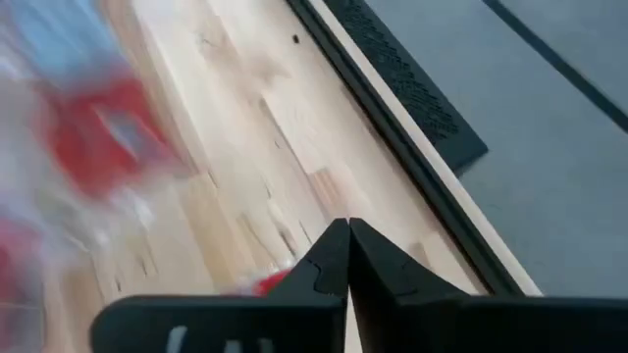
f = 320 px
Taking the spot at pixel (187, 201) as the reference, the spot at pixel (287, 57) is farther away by 7.9 cm.
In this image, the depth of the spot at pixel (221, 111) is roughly 37.8 cm.
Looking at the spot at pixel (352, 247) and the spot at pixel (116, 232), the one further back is the spot at pixel (116, 232).
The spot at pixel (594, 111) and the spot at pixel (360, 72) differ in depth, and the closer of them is the spot at pixel (360, 72).
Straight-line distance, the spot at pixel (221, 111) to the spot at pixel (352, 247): 33.3 cm.
